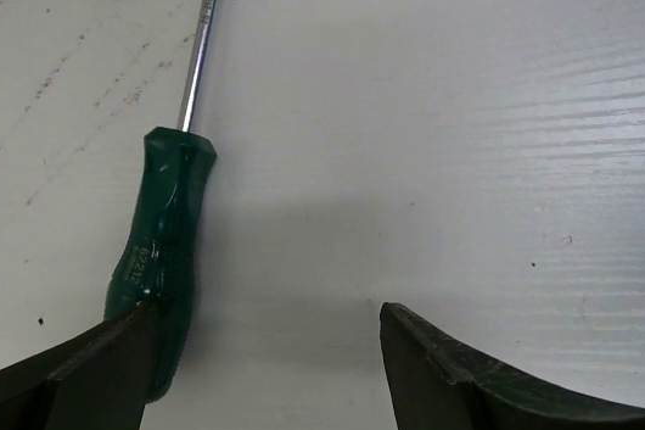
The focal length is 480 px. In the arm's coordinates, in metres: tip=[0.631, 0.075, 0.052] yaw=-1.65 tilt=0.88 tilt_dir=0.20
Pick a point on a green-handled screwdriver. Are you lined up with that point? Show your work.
Green-handled screwdriver: at (155, 269)
Where the gripper would land, going straight down: (289, 300)
Gap right in the picture ≈ -0.040 m
Gap up in the picture ≈ 0.013 m
Picture right, in the arm's axes = (cos(yaw), sin(yaw)) = (cos(-1.65), sin(-1.65)) = (-0.079, -0.997)
Picture up, in the arm's axes = (-sin(yaw), cos(yaw)) = (0.997, -0.079)
Move = gap right · picture right + gap up · picture up = -0.040 · (-0.079, -0.997) + 0.013 · (0.997, -0.079) = (0.016, 0.039) m
Target = tip + move = (0.631, 0.075) + (0.016, 0.039) = (0.647, 0.114) m
Length of the move = √(0.016² + 0.039²) = 0.042 m
Lined up (within 0.02 m)? 0.042 ≥ 0.02, so no
